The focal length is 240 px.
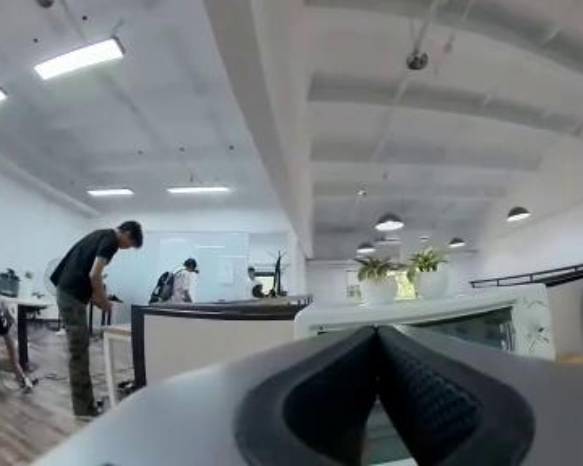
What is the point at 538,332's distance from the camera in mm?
245

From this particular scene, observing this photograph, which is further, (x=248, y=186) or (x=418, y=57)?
(x=248, y=186)

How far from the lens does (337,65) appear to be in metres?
2.624

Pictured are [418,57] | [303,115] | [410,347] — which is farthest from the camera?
[303,115]

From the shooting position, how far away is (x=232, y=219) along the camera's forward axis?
542.6cm

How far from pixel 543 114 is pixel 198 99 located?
5.689 metres

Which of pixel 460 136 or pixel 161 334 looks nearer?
pixel 161 334

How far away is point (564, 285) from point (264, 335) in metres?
0.915

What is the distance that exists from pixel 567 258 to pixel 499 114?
3.627 m

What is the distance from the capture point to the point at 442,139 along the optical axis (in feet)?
11.727

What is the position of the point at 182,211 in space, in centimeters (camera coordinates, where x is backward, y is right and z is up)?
(-554.3, -242.1, 44.5)

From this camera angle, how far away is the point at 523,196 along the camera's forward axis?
4064mm

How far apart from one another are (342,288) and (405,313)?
5716 mm

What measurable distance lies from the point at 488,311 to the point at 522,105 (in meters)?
4.513

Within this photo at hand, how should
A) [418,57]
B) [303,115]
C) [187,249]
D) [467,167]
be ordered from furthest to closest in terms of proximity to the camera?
[187,249] > [467,167] > [303,115] > [418,57]

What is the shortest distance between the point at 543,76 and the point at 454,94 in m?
1.420

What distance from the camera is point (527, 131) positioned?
283.9 centimetres

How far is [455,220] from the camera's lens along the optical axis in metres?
5.634

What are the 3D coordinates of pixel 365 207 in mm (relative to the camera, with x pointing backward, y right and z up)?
(-5713, 1751, 602)

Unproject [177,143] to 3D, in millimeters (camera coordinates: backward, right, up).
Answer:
(-4320, -2107, 1535)

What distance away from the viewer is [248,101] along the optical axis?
1413 mm

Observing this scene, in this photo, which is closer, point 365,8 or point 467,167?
point 365,8

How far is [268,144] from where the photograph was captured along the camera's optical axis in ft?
6.162
